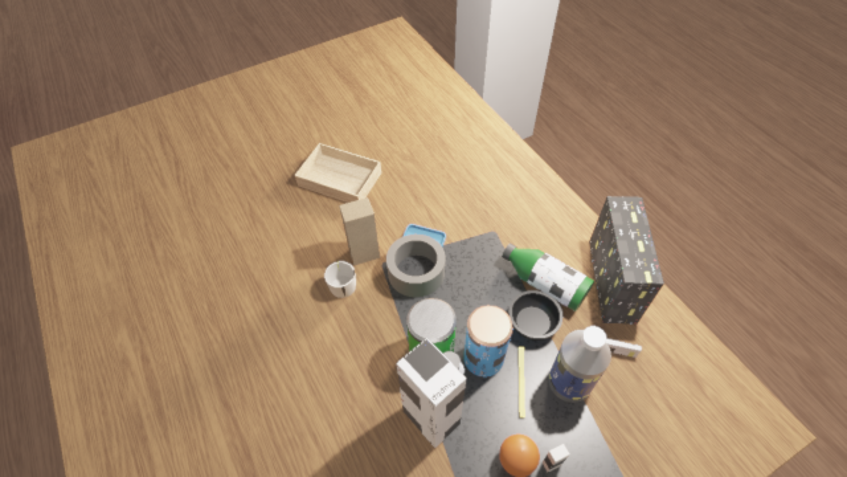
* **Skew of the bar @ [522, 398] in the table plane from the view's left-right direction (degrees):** 85 degrees
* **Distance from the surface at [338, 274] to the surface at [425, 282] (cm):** 16.7 cm
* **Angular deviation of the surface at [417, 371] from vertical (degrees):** 89 degrees
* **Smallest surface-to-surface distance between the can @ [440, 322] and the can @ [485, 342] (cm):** 1.7 cm
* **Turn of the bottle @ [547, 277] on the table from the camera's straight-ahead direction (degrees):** 51 degrees
